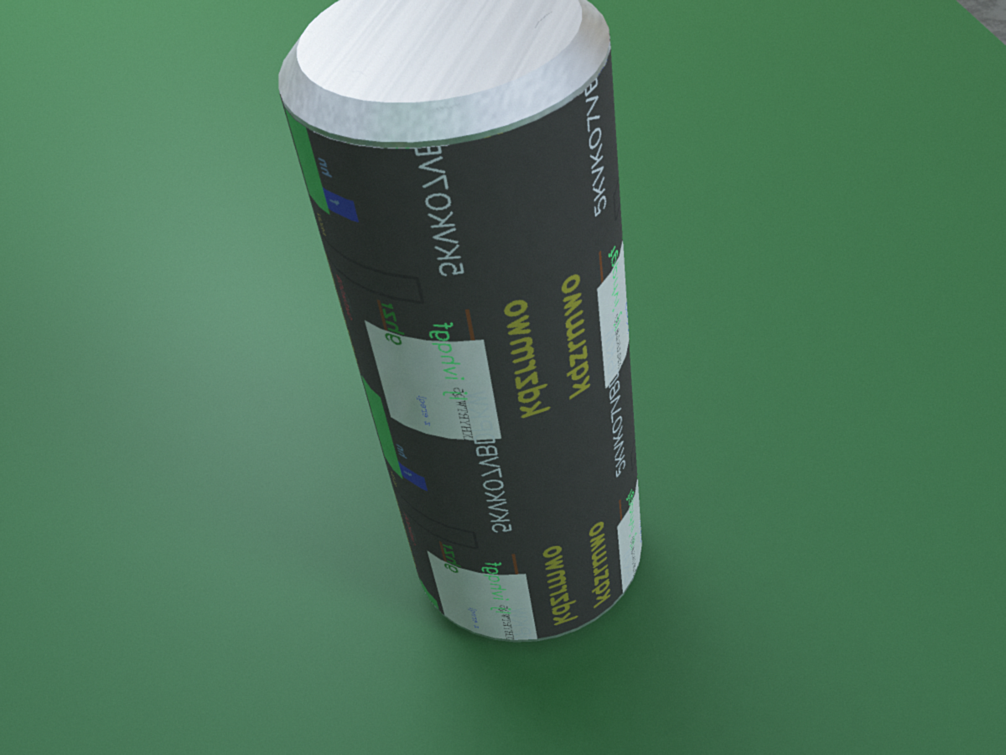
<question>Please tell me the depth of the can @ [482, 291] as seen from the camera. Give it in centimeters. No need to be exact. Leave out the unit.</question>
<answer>18</answer>
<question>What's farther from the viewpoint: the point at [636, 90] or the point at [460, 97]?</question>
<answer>point at [636, 90]</answer>
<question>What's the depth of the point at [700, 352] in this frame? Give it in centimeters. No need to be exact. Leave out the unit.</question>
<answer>31</answer>
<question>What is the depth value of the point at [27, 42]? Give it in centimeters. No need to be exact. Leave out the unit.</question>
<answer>52</answer>
